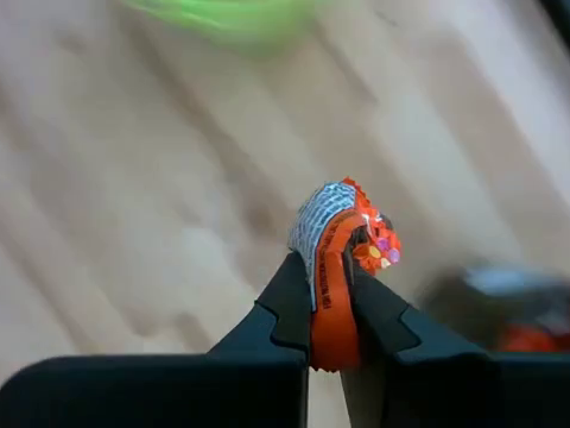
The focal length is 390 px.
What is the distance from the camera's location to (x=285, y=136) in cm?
26.7

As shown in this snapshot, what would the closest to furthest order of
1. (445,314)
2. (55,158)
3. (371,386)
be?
(371,386) < (445,314) < (55,158)

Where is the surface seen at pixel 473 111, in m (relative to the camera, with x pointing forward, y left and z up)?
(0.261, -0.129, 0.070)

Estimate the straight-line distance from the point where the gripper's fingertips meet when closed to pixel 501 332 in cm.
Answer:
16.8

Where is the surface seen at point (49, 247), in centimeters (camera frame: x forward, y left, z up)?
(28.0, 16.9, -2.4)

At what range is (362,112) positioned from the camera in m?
0.264

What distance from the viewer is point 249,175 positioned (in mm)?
271

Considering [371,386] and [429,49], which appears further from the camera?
[429,49]

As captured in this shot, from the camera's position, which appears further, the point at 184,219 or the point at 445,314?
the point at 184,219

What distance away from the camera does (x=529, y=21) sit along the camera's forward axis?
25.4 centimetres

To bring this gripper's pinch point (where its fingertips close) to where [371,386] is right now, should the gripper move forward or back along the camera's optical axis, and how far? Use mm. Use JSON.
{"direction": "back", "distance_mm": 38}

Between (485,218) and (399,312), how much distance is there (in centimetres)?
22.8

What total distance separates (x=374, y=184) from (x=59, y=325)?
0.250 m

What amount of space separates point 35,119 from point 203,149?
0.121m

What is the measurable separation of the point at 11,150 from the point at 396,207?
0.274 m

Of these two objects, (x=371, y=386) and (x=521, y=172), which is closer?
(x=371, y=386)

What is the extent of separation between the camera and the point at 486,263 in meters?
0.269

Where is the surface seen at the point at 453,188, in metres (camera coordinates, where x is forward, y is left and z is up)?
(0.266, -0.117, 0.018)

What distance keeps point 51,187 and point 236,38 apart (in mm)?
167

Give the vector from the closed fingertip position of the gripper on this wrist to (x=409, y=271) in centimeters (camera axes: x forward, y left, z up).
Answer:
(16.3, -7.5, -2.3)

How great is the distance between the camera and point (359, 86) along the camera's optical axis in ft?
0.861

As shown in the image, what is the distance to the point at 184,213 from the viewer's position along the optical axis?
0.901ft

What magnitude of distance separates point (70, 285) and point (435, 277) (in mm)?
262

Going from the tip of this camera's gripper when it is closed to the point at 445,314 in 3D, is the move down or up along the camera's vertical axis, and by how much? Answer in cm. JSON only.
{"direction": "down", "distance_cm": 4.9}

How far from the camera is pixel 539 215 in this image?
265mm

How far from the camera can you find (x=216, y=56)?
0.264m

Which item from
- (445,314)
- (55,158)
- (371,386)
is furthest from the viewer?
(55,158)
